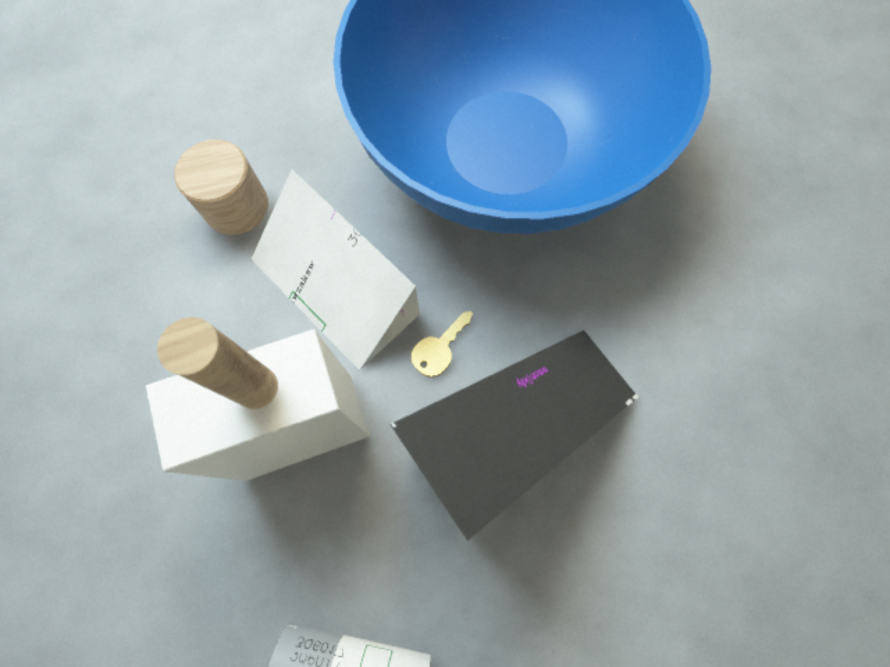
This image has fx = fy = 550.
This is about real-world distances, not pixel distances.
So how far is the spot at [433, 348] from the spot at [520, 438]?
8.6 cm.
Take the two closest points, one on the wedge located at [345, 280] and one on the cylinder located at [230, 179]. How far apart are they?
1.3 cm.
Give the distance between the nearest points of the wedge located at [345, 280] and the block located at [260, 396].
0.5 cm.
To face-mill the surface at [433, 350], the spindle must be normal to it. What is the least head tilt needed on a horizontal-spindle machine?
90 degrees.
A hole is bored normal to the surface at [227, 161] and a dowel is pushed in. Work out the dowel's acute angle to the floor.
90 degrees.
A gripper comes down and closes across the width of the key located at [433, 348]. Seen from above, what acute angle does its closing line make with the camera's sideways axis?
43 degrees.
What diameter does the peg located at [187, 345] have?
1.6 cm.
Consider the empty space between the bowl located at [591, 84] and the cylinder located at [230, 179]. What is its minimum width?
5.9 cm.
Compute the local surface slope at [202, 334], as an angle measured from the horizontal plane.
0 degrees.
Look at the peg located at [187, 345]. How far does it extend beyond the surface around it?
5.3 cm.
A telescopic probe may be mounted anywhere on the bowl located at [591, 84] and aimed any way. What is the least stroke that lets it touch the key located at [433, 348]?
4.3 cm.
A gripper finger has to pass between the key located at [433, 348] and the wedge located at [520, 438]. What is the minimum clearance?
2.3 cm.
